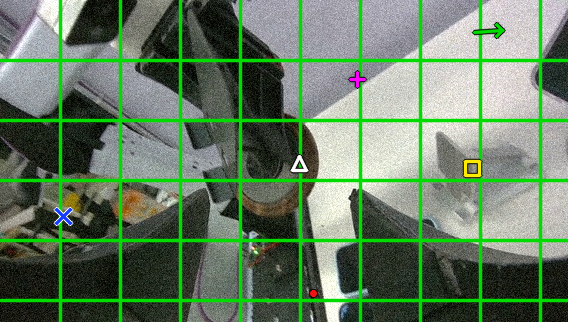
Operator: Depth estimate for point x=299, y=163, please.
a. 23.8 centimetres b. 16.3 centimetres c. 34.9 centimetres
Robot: a
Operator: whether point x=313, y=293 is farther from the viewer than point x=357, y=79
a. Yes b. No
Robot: b
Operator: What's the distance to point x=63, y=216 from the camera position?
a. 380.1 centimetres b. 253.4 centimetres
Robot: b
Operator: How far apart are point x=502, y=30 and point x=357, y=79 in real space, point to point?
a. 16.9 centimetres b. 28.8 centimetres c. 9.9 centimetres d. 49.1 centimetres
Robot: b
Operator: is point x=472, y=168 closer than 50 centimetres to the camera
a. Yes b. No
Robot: a
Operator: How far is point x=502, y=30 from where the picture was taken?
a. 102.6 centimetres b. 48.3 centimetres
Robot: b
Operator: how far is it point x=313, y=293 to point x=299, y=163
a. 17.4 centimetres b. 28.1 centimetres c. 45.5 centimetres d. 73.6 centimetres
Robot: b
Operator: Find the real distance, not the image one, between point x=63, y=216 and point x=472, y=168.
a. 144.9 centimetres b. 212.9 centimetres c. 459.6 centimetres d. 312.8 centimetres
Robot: d
